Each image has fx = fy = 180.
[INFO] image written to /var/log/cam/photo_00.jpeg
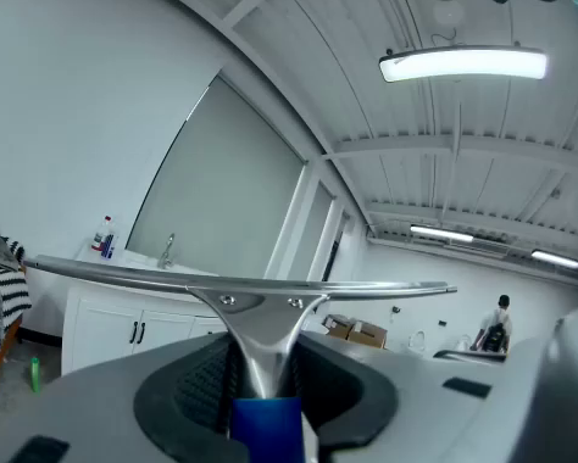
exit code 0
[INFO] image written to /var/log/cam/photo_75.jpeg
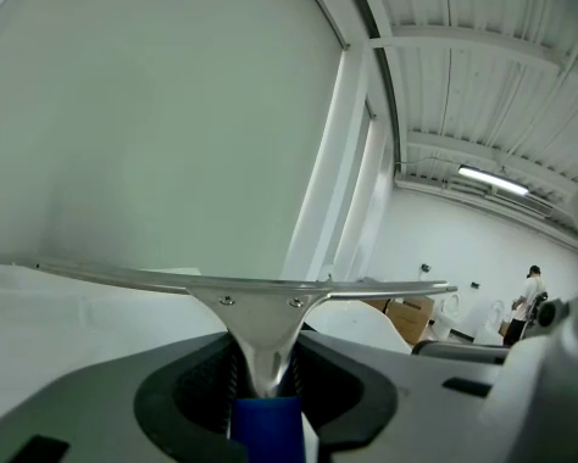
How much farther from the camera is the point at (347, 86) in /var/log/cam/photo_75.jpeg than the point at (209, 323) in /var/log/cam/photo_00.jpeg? 0.174 m
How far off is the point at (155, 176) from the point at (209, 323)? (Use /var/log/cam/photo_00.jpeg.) About 1.143 m
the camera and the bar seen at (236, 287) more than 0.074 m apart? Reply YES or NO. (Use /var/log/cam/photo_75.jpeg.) YES
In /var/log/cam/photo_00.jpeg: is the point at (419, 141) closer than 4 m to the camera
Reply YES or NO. YES
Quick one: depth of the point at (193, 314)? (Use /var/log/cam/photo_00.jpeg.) About 0.895 m
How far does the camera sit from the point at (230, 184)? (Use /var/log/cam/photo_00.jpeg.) About 1.700 m
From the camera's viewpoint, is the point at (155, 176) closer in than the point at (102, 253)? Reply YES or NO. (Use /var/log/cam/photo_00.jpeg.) NO
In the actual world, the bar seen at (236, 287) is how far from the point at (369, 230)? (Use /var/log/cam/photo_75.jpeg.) About 3.162 m
